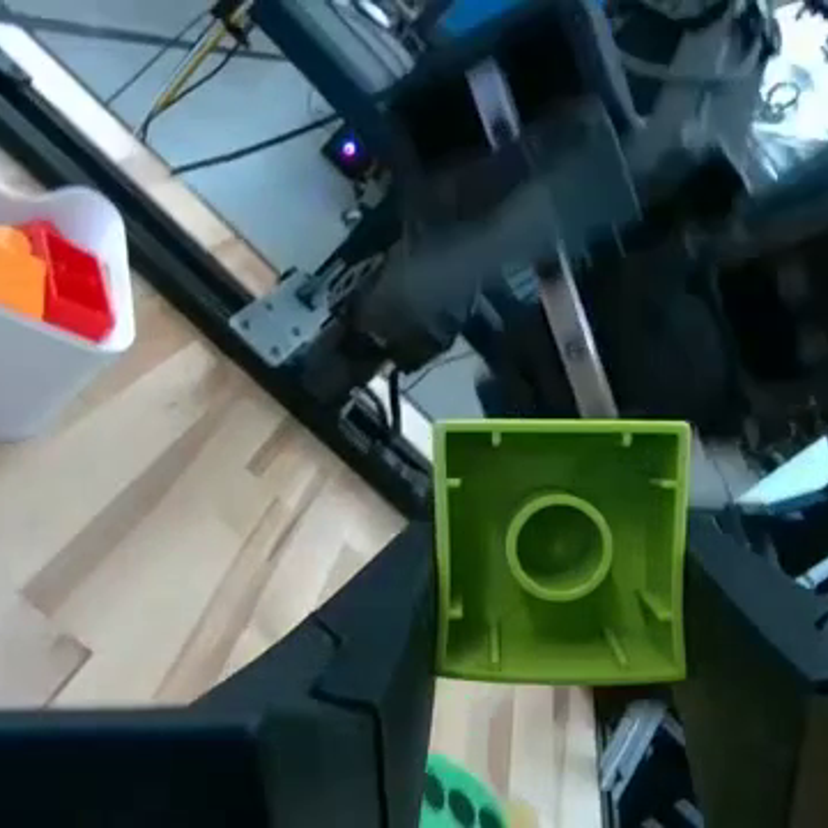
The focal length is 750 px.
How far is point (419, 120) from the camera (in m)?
0.20
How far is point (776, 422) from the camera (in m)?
0.20
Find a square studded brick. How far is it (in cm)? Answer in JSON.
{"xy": [562, 553], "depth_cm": 9.5}
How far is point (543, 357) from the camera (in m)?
0.21
